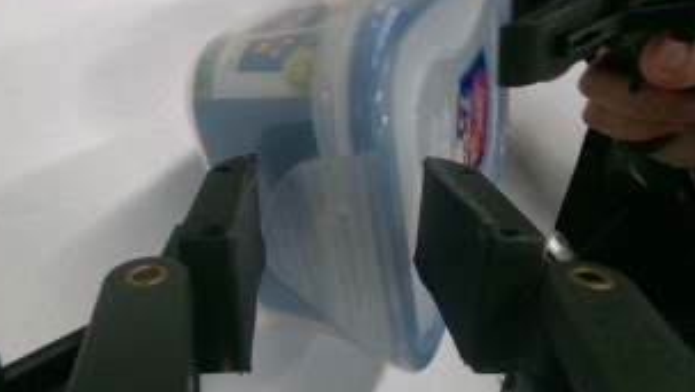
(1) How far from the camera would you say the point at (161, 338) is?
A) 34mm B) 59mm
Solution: B
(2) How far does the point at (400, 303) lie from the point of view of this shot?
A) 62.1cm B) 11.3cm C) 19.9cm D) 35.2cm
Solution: B
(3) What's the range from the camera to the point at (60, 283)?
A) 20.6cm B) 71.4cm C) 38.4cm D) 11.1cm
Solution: D
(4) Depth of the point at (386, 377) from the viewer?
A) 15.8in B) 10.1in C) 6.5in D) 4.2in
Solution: C
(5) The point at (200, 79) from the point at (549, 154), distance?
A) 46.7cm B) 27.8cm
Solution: B
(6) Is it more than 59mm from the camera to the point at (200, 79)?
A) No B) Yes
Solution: B
